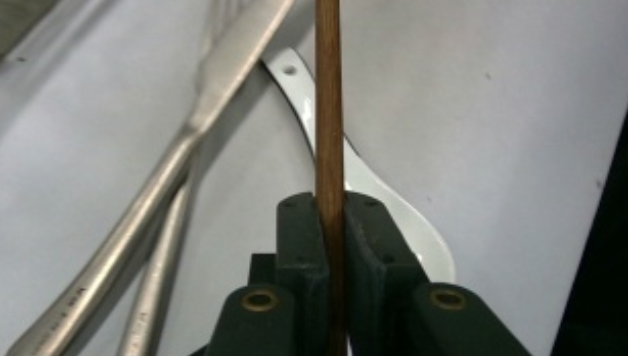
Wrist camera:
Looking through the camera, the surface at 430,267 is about 0.16 m away.
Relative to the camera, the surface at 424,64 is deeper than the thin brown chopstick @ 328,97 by 0.11 m.
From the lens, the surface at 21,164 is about 0.19 m away.
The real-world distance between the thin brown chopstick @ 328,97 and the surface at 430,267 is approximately 0.08 m.
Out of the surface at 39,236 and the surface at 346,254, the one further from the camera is the surface at 39,236.
